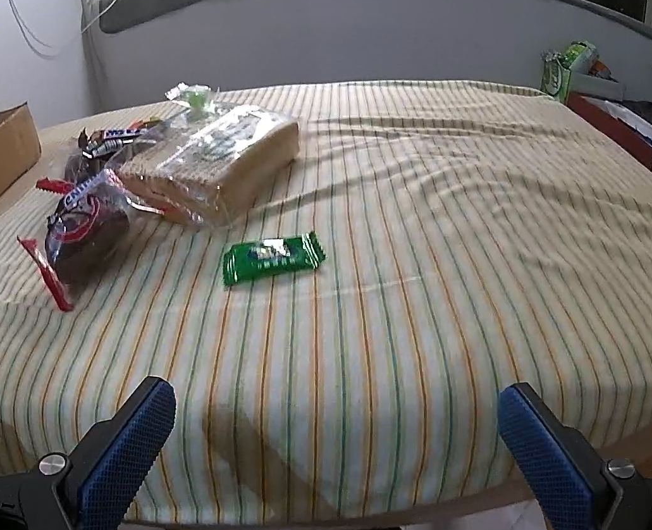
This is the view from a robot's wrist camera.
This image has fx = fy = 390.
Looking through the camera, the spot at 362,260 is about 177 millimetres away.
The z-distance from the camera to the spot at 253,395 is 127 millimetres.
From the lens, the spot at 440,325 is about 146 millimetres away.
